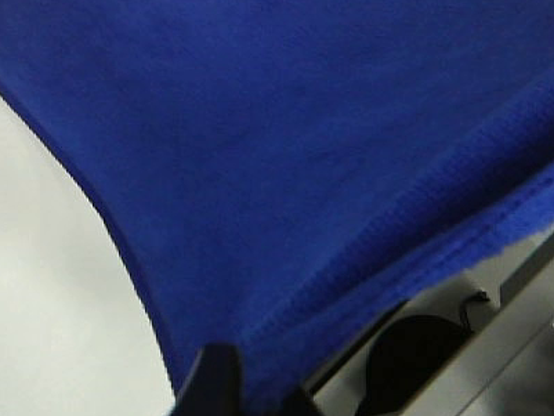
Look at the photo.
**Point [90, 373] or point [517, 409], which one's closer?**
Point [90, 373] is closer to the camera.

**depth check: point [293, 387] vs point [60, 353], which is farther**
Point [60, 353] is further.

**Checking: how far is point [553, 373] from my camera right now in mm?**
It's roughly 584 mm from the lens.

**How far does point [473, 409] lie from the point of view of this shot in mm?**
572 mm.

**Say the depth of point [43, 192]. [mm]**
I'd estimate 361 mm.

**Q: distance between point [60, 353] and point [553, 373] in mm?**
It comes to 416 mm.

